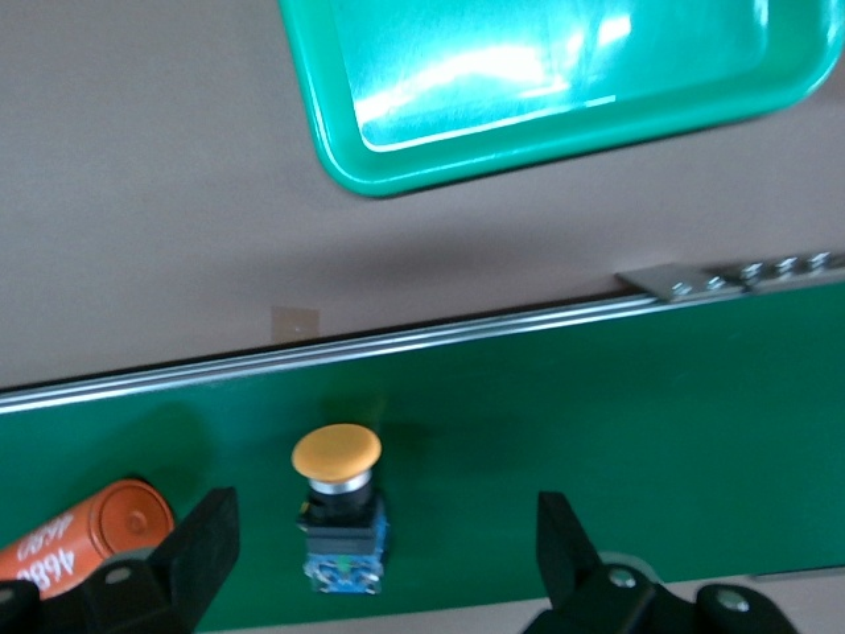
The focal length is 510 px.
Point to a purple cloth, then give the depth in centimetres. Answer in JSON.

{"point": null, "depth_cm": null}

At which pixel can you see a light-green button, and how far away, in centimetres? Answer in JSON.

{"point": null, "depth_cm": null}

gripper to the button @ 341,510: go left or go right? Answer in JSON.

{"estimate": "left"}

